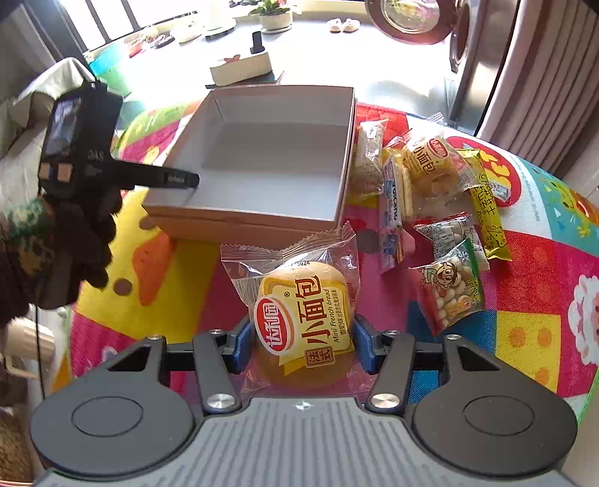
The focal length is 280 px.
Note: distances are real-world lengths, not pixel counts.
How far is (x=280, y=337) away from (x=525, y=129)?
0.895m

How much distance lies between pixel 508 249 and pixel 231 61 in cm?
104.3

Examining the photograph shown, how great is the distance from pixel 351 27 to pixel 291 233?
2.276m

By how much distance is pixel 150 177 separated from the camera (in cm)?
22.6

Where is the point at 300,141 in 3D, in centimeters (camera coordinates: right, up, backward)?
(-0.7, 14.9, -33.3)

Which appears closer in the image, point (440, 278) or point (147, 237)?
point (440, 278)

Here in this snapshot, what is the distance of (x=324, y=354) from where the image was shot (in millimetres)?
112

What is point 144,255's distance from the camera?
29.6 centimetres

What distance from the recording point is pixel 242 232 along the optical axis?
26.0 cm

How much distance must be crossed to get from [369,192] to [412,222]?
0.188ft

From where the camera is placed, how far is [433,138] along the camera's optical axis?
0.262m

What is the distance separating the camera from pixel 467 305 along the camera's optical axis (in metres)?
0.207

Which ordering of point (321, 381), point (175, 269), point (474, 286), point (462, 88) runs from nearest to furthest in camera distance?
1. point (321, 381)
2. point (474, 286)
3. point (175, 269)
4. point (462, 88)

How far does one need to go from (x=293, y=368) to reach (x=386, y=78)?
5.427 feet

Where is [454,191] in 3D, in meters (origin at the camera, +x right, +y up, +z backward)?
(0.161, 0.072, -0.264)

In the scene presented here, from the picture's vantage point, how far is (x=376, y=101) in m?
1.186

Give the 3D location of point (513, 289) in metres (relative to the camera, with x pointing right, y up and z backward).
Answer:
(0.224, -0.033, -0.239)

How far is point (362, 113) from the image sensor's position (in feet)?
1.210

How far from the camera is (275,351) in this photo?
0.112m

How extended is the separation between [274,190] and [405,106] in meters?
1.207

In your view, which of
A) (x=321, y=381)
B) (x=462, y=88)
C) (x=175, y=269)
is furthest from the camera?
(x=462, y=88)

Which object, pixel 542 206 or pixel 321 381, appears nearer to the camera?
pixel 321 381

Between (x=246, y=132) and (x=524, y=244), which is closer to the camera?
(x=524, y=244)
